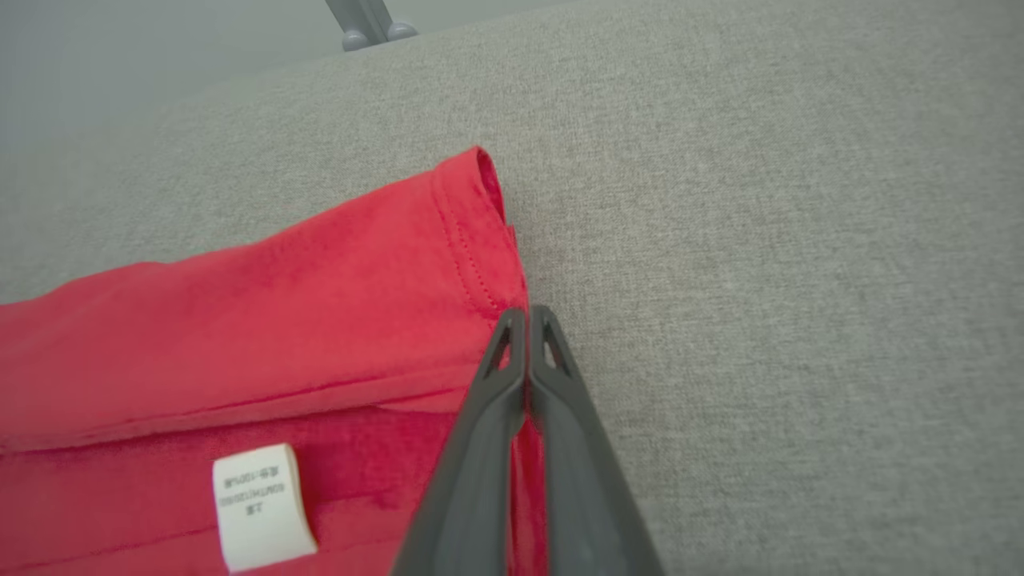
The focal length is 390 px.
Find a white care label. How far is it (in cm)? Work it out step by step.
Pixel: (258, 494)
Edge pixels: (218, 518), (301, 497)
Span in the image = sqrt((301 - 218)**2 + (518 - 497)**2) = 86 px
Real span ~ 2.4 cm
Depth = focal length * real span / span in the image = 390 * 2.4 / 86 = 10.9 cm
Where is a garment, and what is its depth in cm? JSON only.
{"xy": [297, 338], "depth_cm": 12.2}
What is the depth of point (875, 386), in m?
0.11
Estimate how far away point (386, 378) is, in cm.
11.3
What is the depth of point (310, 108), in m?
0.22
